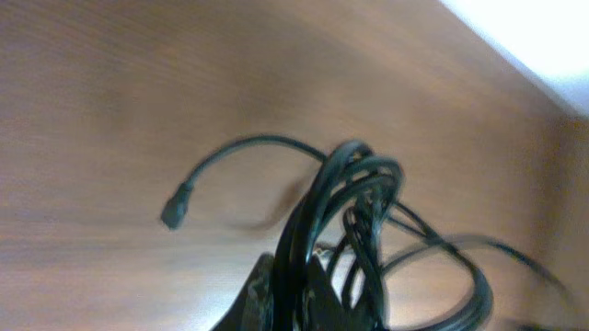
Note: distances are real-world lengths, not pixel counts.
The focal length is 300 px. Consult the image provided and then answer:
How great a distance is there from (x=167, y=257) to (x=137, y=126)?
0.124 m

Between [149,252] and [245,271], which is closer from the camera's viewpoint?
[149,252]

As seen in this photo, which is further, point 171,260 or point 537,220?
point 537,220

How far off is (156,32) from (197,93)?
0.060m

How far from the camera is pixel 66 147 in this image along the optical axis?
0.232 meters

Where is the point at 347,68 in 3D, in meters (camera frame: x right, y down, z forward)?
(0.064, -0.120, 0.367)

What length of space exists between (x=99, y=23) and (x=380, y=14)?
0.317 meters

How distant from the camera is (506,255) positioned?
64.7cm

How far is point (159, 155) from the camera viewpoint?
268 millimetres

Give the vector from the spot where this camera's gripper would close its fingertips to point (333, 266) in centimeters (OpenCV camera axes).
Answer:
(4.9, 9.1, 27.7)

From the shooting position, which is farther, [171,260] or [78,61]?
[171,260]

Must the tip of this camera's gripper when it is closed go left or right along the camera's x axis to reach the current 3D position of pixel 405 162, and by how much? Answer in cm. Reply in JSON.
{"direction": "right", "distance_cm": 16.3}

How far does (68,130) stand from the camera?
232mm

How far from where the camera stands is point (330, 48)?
351mm

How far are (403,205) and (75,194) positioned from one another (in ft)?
1.313

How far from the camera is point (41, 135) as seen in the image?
0.224 metres

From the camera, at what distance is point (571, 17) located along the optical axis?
437 mm

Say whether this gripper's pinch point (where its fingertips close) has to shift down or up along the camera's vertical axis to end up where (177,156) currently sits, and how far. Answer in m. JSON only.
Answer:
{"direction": "up", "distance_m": 0.042}

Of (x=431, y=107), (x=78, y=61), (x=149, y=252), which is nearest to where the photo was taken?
(x=78, y=61)

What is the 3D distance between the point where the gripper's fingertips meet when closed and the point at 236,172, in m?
0.222

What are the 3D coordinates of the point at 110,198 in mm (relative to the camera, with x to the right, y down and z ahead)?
(-156, 27, 252)

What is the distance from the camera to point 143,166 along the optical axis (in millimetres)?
262

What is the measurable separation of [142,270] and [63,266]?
59 millimetres

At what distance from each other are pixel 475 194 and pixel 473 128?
0.406 feet

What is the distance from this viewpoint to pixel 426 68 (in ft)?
1.454

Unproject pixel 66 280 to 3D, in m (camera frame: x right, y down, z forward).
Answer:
(-0.187, 0.094, 0.242)

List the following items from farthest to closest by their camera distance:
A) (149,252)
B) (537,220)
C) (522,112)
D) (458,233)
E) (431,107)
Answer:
(537,220), (522,112), (458,233), (431,107), (149,252)
